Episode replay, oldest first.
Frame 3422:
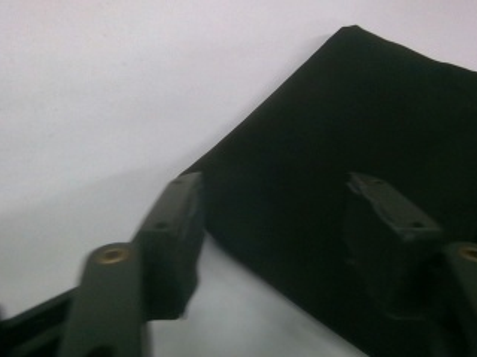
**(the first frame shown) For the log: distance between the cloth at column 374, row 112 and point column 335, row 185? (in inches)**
~2.5 inches

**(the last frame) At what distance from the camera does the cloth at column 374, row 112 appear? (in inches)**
~6.8 inches

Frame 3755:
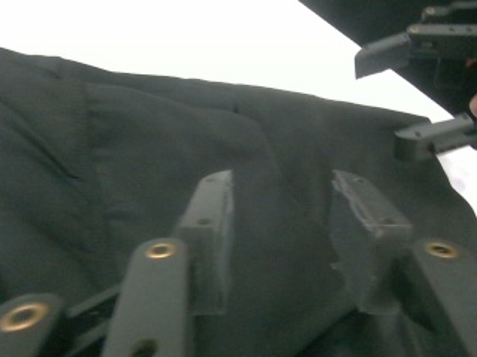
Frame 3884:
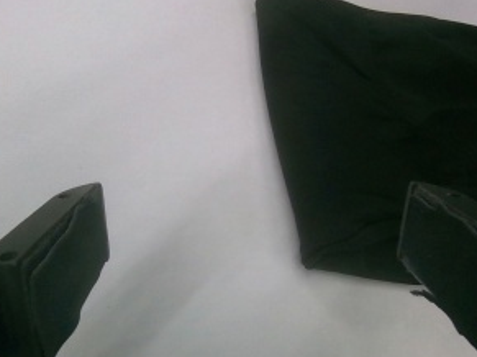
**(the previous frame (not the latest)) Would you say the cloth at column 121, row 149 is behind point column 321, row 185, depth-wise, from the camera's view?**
No

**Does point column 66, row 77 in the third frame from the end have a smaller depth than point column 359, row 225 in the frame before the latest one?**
No

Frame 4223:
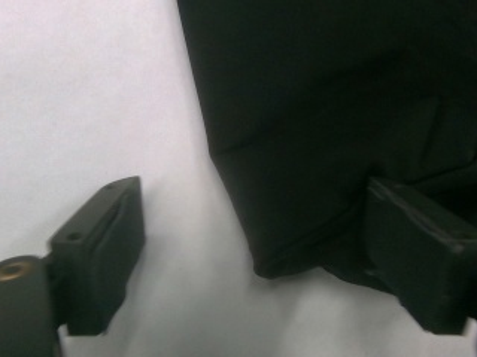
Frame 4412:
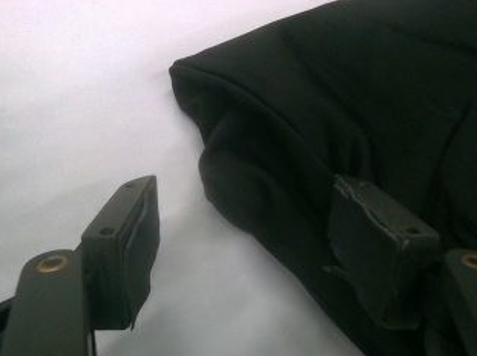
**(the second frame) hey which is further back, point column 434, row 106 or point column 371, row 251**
Point column 434, row 106

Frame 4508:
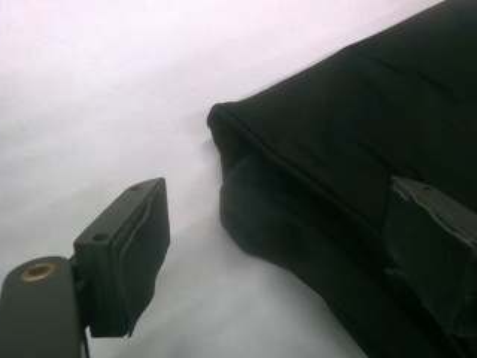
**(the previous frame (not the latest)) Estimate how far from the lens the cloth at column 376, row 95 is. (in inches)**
~6.5 inches

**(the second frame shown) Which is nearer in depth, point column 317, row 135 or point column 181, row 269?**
Point column 181, row 269

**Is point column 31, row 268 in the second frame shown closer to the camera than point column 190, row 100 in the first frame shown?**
Yes

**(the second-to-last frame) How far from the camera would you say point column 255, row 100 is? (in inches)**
~5.1 inches

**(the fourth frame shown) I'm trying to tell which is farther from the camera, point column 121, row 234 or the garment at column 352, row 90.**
The garment at column 352, row 90

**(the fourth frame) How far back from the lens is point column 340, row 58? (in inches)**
~5.9 inches

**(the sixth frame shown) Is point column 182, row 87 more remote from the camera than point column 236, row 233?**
Yes

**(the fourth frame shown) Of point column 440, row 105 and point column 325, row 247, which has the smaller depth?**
Point column 325, row 247

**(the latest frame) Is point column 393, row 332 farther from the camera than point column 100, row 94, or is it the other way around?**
Point column 100, row 94

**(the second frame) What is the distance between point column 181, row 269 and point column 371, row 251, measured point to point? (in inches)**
~1.7 inches

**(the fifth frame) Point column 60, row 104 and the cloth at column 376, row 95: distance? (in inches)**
~5.7 inches

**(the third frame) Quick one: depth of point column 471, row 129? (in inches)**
~9.2 inches

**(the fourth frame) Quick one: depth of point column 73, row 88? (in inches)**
~4.8 inches

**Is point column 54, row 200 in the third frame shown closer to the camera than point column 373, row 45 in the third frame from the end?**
Yes

